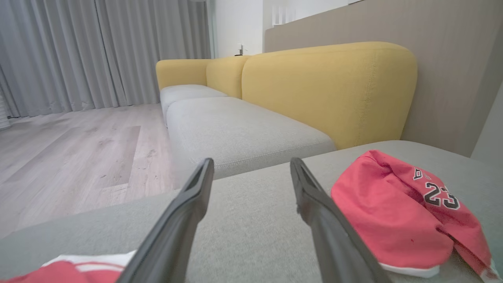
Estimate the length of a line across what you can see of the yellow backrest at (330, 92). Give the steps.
True size ≈ 43.4 cm
Edge pixels: (326, 46), (335, 144)
Size in the image = √((335 - 326)² + (144 - 46)²) = 98 px
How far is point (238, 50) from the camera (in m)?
2.287
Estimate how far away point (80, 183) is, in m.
1.048
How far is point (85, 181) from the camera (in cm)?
106.9
